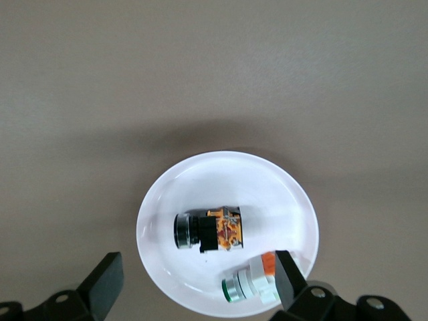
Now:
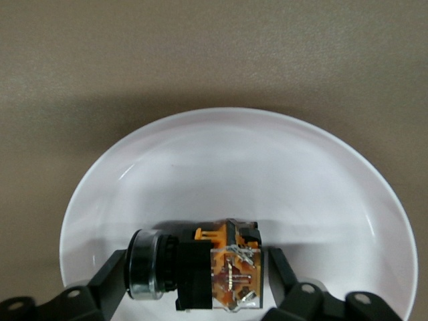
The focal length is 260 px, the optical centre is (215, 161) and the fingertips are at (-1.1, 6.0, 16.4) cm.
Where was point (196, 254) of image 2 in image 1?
[208, 222]
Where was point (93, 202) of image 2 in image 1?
[152, 201]
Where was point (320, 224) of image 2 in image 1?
[272, 206]
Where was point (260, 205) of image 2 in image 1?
[240, 197]
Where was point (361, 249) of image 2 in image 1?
[293, 218]
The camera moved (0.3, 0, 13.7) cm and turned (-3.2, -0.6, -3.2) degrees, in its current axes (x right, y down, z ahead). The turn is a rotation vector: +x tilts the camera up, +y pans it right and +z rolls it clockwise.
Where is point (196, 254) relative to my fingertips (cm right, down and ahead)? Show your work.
Match in image 1: (208, 222)
Lens distortion: small
Corrected for the turn = (208, 222) rotated by (3.2, 0.6, 3.2) degrees = (208, 206)
Parallax in y = 206 − 254 = -48 px
Pixels from centre = 206 − 161 = 45 px
Depth = (focal length × move down − pixels from centre × move ahead) / parallax = (260 × 0 − 45 × 13.7) / (-48) = (0 − 616.5) / (-48) = -616.5 / (-48) = 12.8 cm
Right of the camera = (x − centre x) × depth / focal length = (196 − 215) × 12.8 / 260 = -0.9 cm
Down from the camera = (y − centre y) × depth / focal length = (254 − 161) × 12.8 / 260 = 4.6 cm
From the fingertips = (right, down, depth) − fingertips = (-0.9, 4.6, 12.8) − (-1.1, 6.0, 16.4) = (0.2, -1.4, -3.6) cm
Between the fingers? maybe
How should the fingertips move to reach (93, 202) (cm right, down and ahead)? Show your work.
Match in image 1: (152, 201)
Lens distortion: small
Corrected for the turn = (152, 201) rotated by (3.2, 0.6, 3.2) degrees = (154, 183)
Parallax in x = 154 − 93 = 61 px
Pixels from centre = 154 − 215 = -61 px
Depth = (focal length × move right − pixels from centre × move ahead) / parallax = (260 × 0.3 − (-61) × 13.7) / 61 = (78 − (-835.7)) / 61 = 913.7 / 61 = 15.0 cm
Right of the camera = (x − centre x) × depth / focal length = (93 − 215) × 15.0 / 260 = -7.0 cm
Down from the camera = (y − centre y) × depth / focal length = (202 − 161) × 15.0 / 260 = 2.4 cm
From the fingertips = (right, down, depth) − fingertips = (-7.0, 2.4, 15.0) − (-1.1, 6.0, 16.4) = (-5.9, -3.6, -1.4) cm
Between the fingers? no
